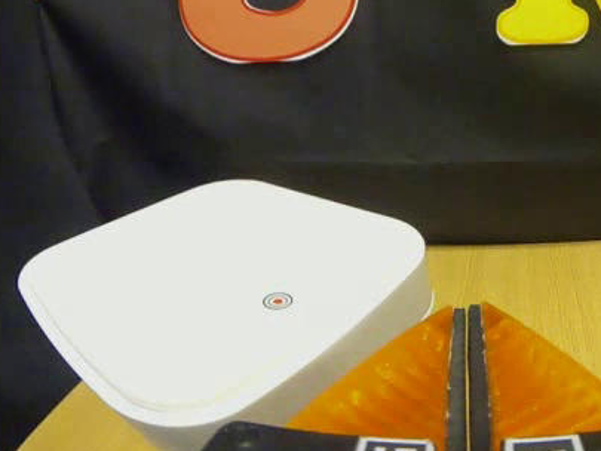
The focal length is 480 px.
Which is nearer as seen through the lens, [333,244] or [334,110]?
[333,244]

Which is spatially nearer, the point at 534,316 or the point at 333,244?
the point at 333,244

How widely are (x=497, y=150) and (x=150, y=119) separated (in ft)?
1.633

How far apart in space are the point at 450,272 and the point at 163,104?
1.567ft

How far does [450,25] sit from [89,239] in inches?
17.42

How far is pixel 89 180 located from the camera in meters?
0.764

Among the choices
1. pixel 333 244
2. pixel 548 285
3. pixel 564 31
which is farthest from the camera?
pixel 548 285

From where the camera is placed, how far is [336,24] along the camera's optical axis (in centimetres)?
51.5

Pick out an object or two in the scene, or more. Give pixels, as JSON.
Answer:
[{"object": "white desktop bin", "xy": [224, 303]}]

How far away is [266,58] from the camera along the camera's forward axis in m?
0.568

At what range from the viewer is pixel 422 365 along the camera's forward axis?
0.395 feet

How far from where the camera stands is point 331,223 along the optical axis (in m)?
0.272

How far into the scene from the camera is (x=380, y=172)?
593 mm

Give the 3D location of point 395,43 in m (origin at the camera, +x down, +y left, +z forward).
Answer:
(-0.237, -0.103, 0.502)

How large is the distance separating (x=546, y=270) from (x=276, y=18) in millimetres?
507

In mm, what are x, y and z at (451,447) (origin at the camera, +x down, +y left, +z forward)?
(53, -25, 85)

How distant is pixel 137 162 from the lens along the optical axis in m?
0.733

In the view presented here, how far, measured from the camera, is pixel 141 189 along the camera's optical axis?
0.758 meters
